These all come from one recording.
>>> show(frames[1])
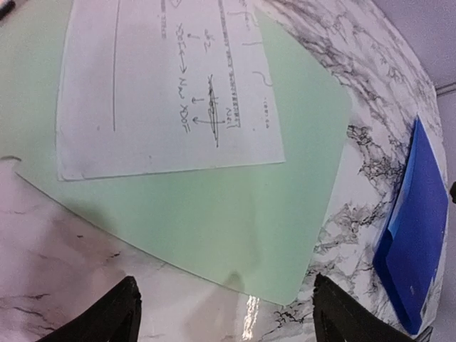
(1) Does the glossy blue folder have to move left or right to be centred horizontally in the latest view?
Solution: left
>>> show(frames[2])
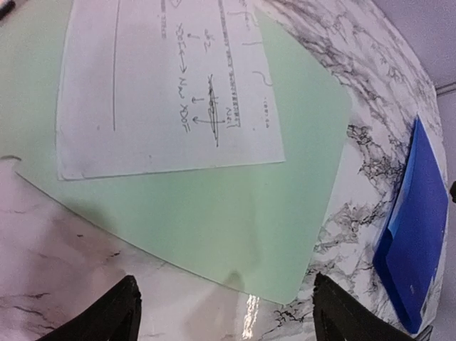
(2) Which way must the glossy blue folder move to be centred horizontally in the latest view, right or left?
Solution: left
